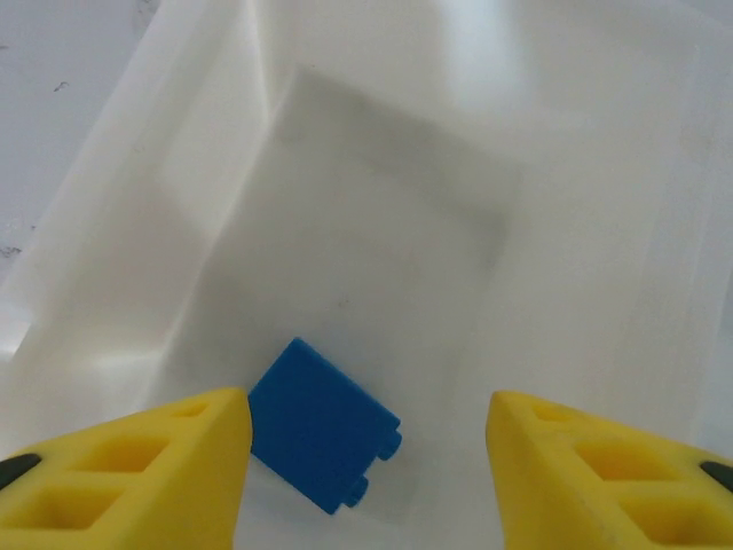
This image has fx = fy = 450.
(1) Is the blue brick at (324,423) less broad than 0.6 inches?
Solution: no
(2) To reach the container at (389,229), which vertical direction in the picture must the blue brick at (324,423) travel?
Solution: up
